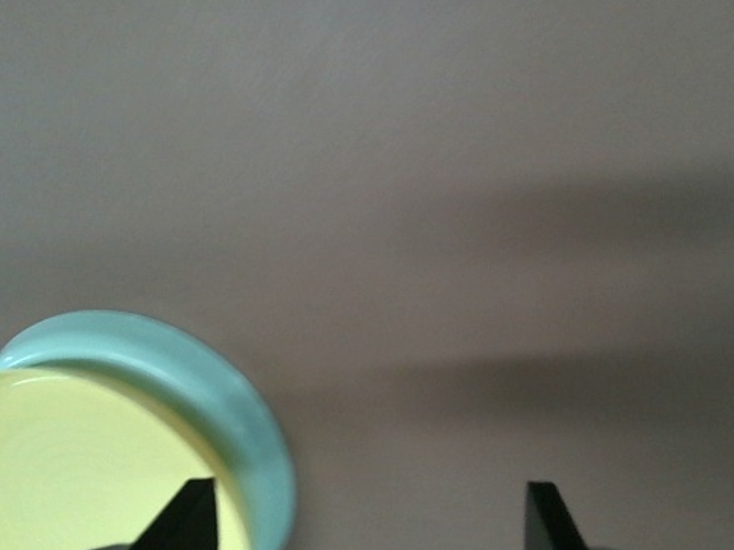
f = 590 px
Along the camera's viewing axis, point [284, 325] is 28 cm out.
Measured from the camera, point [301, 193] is 26 cm away.
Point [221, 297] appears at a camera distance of 28 cm.
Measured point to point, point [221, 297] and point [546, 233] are 15 cm apart.
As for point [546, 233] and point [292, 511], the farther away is point [292, 511].
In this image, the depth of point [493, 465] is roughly 28 cm.
